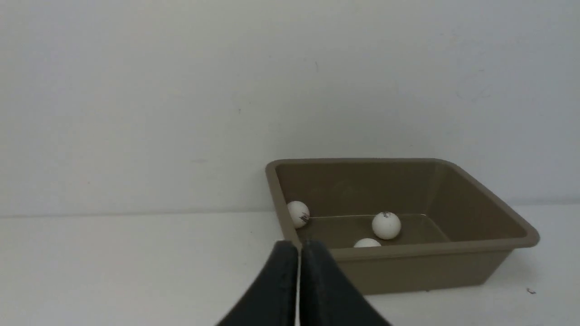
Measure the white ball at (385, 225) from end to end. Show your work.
True size ~ 3.9 cm
Opposite edges: (372, 225), (400, 225)
Apparent size = 400 - 372 = 28 px
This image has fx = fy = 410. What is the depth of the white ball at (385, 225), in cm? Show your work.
Distance from the camera = focal length * true size / apparent size = 410 * 3.9 / 28 = 57.1 cm
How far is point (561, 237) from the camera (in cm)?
67.5
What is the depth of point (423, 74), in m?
0.575
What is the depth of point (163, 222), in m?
0.584
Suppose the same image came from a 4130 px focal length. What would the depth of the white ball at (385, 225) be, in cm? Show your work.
Distance from the camera = focal length * true size / apparent size = 4130 * 3.9 / 28 = 575.2 cm
